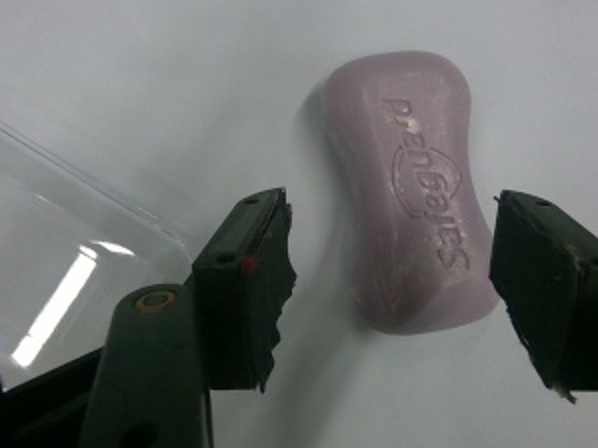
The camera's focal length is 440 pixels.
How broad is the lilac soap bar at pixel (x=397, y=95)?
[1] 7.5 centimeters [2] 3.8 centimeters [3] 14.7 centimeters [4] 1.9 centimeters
2
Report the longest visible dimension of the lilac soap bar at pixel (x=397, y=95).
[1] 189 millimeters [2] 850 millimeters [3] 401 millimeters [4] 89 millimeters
4
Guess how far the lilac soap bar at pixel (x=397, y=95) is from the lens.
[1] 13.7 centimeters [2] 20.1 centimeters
1
